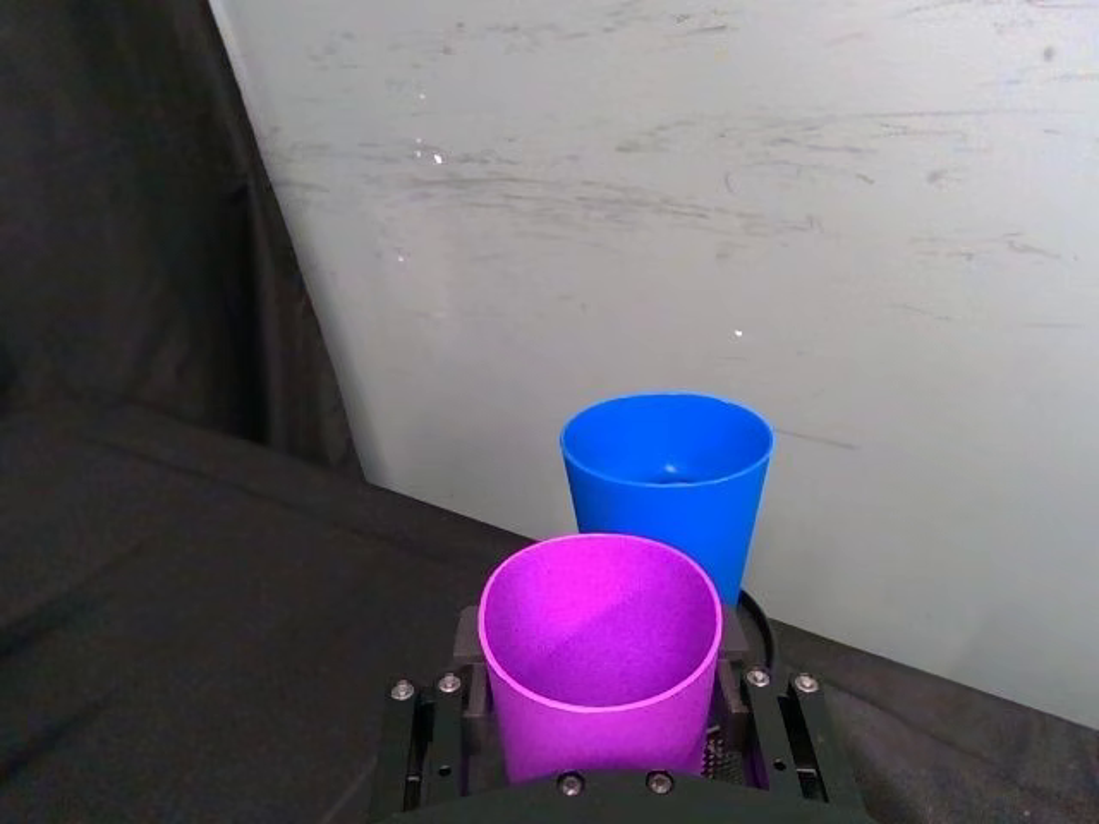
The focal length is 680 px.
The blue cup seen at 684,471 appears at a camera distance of 0.229 meters.
